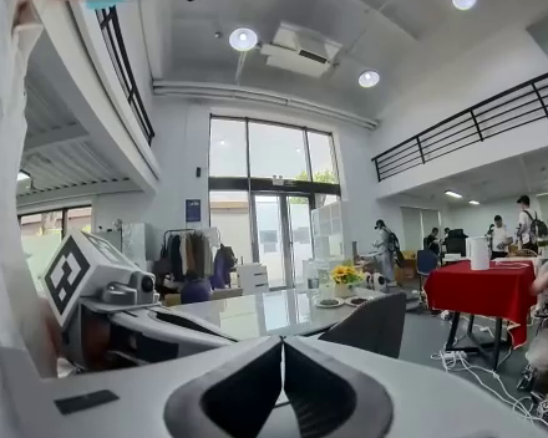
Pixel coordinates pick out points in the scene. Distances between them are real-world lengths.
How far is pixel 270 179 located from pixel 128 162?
308.4 centimetres

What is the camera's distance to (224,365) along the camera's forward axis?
0.208ft

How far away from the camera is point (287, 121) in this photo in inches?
200.74

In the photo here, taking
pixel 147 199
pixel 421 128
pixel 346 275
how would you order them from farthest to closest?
pixel 421 128 → pixel 147 199 → pixel 346 275

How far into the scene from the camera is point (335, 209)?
3728mm

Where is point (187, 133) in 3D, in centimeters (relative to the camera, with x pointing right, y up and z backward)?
(-195.8, 197.1, -399.2)

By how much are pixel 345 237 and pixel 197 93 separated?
15.156 feet

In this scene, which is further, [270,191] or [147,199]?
[270,191]

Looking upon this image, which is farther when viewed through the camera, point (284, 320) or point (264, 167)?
point (264, 167)

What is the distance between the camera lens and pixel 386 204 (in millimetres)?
5456

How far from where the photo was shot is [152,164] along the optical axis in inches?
120.33

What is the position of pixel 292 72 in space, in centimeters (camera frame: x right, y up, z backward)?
(44.1, 395.0, -448.0)

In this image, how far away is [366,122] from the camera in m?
5.453

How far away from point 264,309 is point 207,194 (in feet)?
11.172

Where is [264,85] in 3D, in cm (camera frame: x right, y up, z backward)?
(-26.2, 346.5, -443.0)

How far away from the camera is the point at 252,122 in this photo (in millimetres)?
4850

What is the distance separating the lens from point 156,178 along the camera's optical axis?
351.9cm

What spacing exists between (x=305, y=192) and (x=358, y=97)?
3.855 metres

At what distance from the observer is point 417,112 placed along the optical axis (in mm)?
4008

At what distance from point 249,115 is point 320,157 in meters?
2.306

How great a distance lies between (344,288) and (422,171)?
4794mm

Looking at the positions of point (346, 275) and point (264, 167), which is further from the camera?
point (264, 167)

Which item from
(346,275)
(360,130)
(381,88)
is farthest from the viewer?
(360,130)
